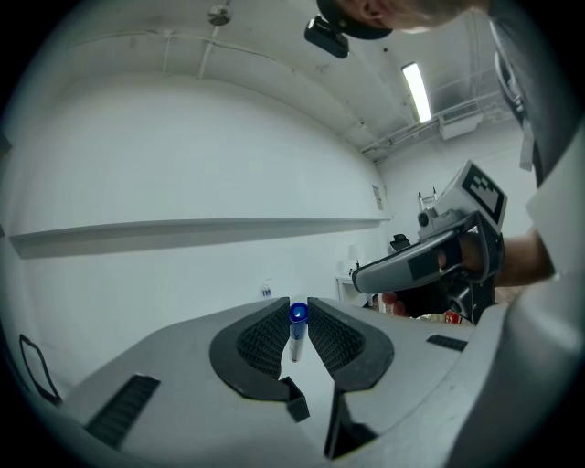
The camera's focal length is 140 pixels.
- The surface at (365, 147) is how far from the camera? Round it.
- ~235 centimeters
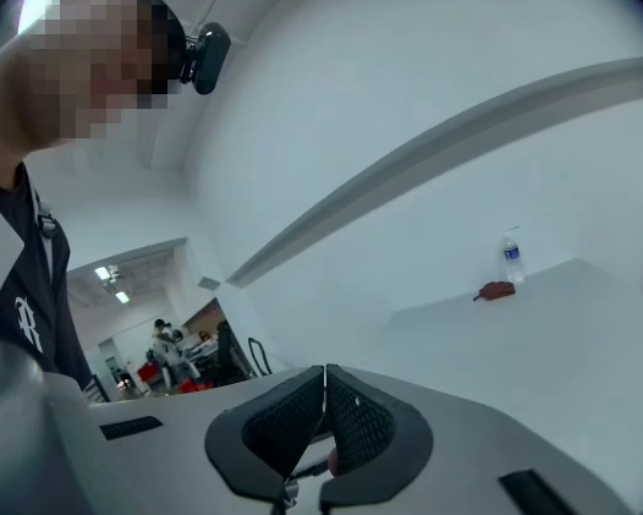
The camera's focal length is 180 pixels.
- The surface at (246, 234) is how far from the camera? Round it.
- ~118 centimeters
